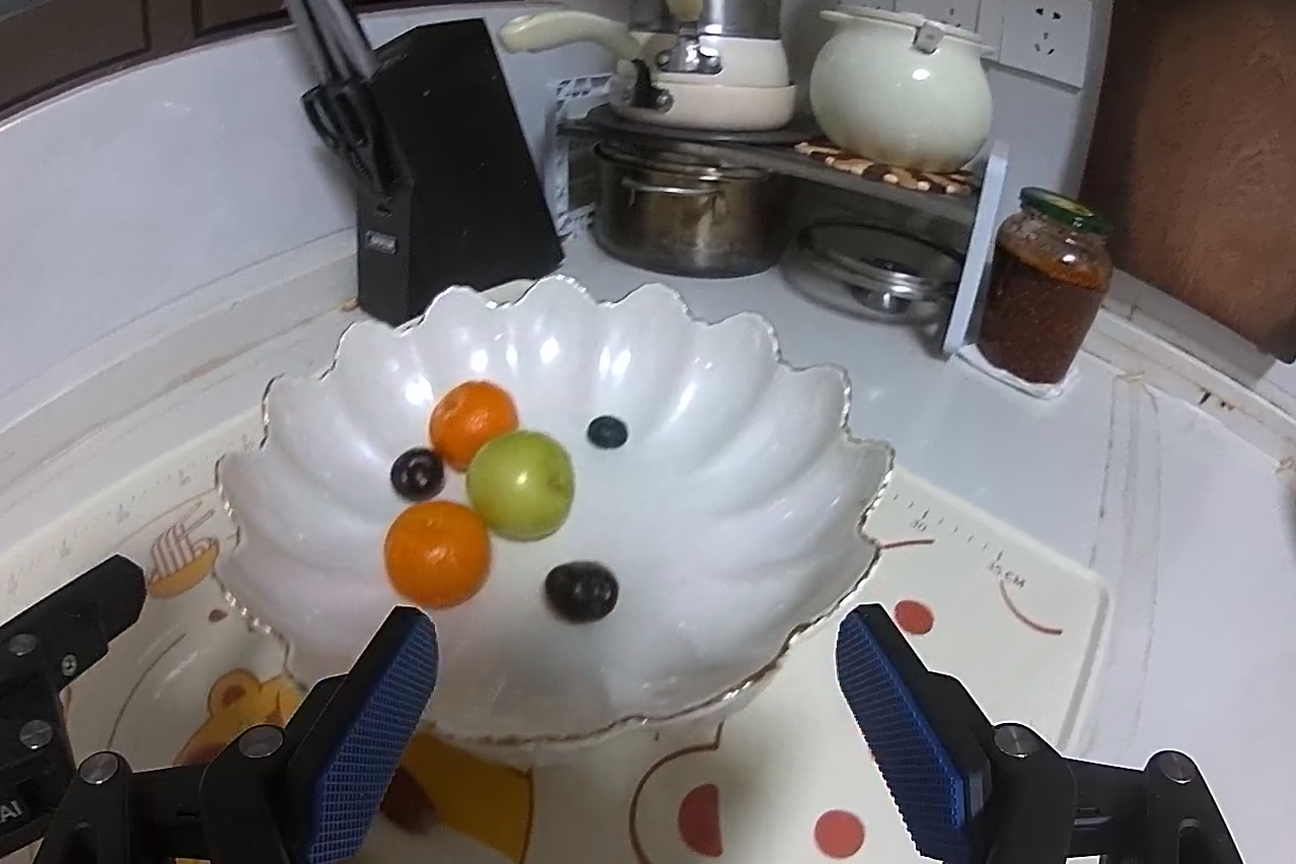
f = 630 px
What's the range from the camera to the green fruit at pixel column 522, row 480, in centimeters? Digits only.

26.3

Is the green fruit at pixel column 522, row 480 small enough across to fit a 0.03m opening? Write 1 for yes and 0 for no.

0

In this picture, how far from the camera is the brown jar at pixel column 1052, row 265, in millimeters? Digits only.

376

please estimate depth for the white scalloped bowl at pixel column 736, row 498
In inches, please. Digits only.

12.1

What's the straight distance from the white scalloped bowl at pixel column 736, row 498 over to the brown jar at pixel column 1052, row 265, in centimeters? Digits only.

31.2

